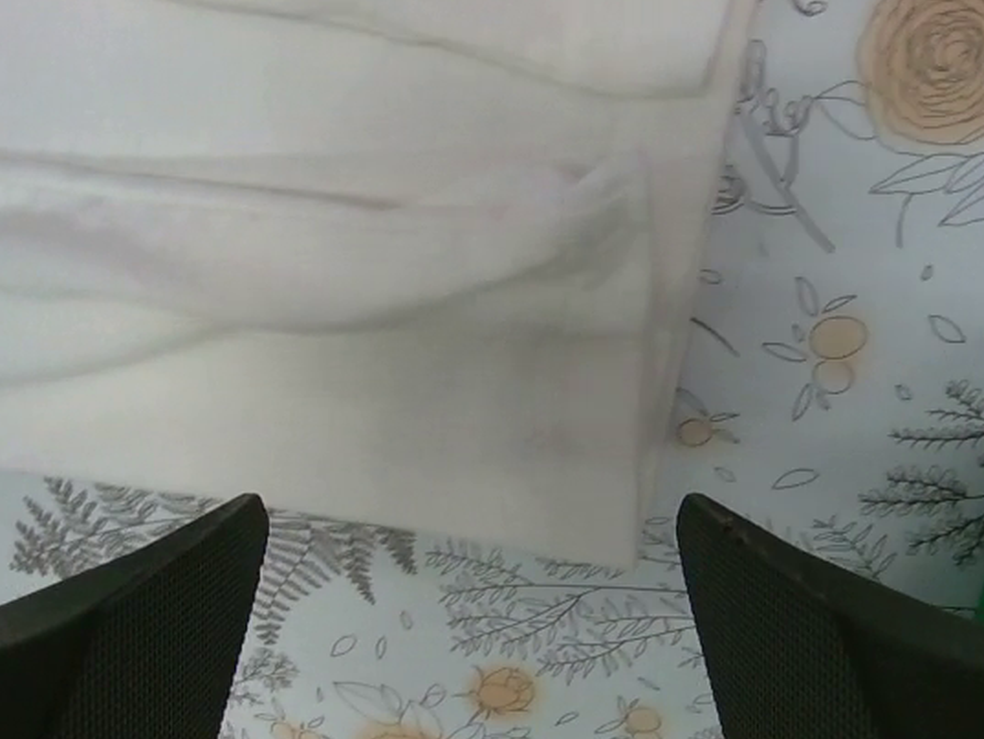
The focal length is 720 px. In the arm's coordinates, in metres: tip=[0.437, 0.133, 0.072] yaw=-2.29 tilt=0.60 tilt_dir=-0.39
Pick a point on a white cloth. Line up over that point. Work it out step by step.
White cloth: pixel (616, 32)
Spot straight below the gripper: (517, 426)
Error right in the image ≈ 0.022 m
Error up in the image ≈ 0.098 m
Image right, in the arm's axes = (cos(yaw), sin(yaw)) = (cos(-2.29), sin(-2.29)) = (-0.659, -0.752)
Image up, in the arm's axes = (-sin(yaw), cos(yaw)) = (0.752, -0.659)
Move = error right * image right + error up * image up = 0.022 * (-0.659, -0.752) + 0.098 * (0.752, -0.659) = (0.059, -0.081) m
Target = tip + move = (0.437, 0.133) + (0.059, -0.081) = (0.496, 0.052) m
Distance to move = sqrt(0.059^2 + (-0.081)^2) = 0.100 m
Lined up already (within 0.02 m)? 0.100 >= 0.02, so no
